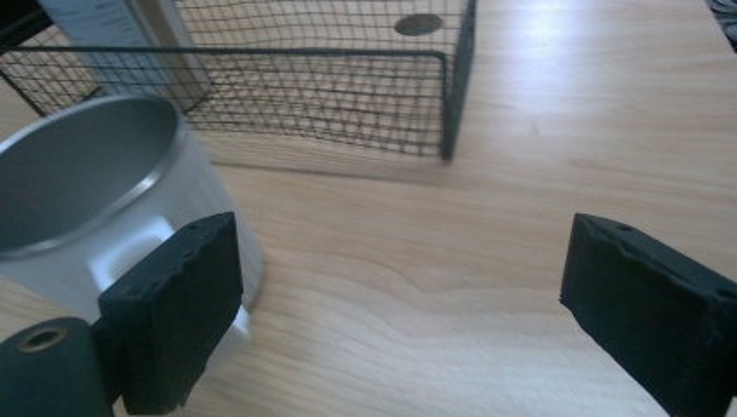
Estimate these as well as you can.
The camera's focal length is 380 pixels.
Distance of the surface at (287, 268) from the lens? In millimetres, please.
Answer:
217 mm from the camera.
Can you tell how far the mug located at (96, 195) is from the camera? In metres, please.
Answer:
The depth is 0.178 m.
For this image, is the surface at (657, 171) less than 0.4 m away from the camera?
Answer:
Yes
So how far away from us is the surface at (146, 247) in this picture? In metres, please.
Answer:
The surface at (146, 247) sits about 0.126 m away.
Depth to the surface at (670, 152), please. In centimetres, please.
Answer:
22.9 cm from the camera.
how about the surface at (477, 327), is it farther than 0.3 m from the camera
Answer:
No
